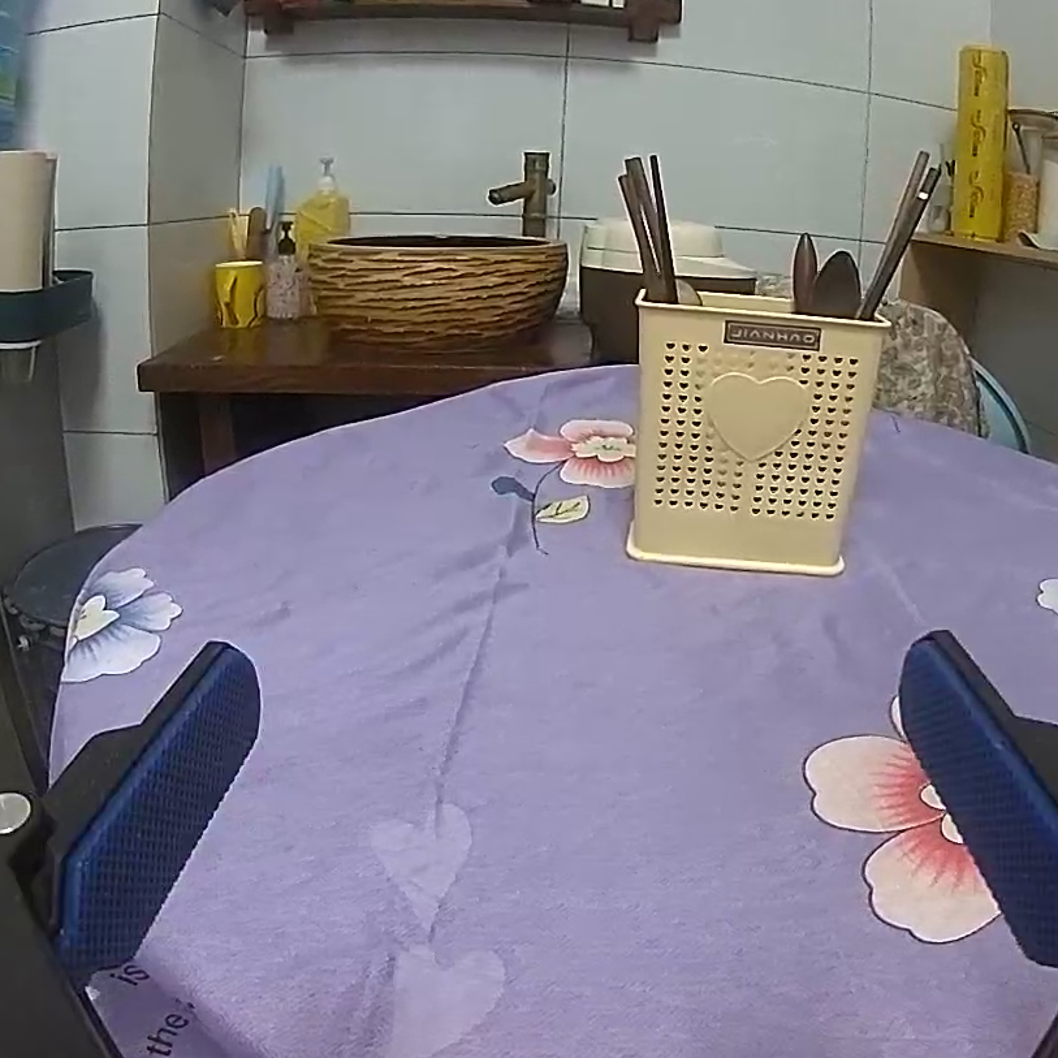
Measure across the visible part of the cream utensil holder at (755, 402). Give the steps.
True span ≈ 12.9 cm
Edge pixels: (638, 425), (863, 441)
Span in pixels = √((863 - 638)² + (441 - 425)²) = 226 px
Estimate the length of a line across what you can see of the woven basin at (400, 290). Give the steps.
True span ≈ 14.4 cm
Edge pixels: (435, 236), (435, 346)
Span in pixels = 346 - 236 = 110 px
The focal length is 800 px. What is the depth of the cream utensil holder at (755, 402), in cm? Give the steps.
Distance = focal length × true span / span in pixels = 800 × 12.9 / 226 = 45.7 cm
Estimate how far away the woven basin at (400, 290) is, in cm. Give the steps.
Distance = focal length × true span / span in pixels = 800 × 14.4 / 110 = 104.7 cm
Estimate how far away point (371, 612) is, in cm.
39.0
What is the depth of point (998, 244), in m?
1.225
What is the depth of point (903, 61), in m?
1.391
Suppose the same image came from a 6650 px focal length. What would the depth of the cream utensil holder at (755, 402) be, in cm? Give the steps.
Distance = focal length × true span / span in pixels = 6650 × 12.9 / 226 = 379.6 cm
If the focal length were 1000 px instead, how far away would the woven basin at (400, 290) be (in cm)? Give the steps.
Distance = focal length × true span / span in pixels = 1000 × 14.4 / 110 = 130.9 cm
